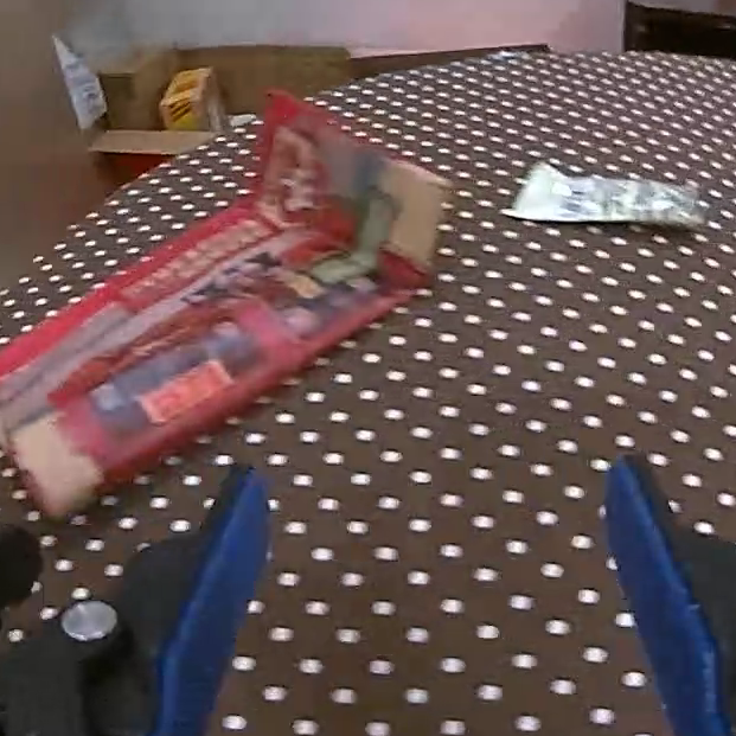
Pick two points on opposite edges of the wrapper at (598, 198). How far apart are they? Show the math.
Actual size ≈ 8.0 cm
Endpoints: (518, 190), (707, 211)
Size in pixels = sqrt((707 - 518)^2 + (211 - 190)^2) = 190 px
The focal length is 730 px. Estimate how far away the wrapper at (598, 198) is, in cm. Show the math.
Depth = focal length * actual size / size in pixels = 730 * 8.0 / 190 = 30.7 cm
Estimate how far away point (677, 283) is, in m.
0.258
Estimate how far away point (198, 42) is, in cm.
134.5
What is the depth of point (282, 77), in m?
1.315
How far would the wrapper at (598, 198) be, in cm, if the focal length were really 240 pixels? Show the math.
Depth = focal length * actual size / size in pixels = 240 * 8.0 / 190 = 10.1 cm
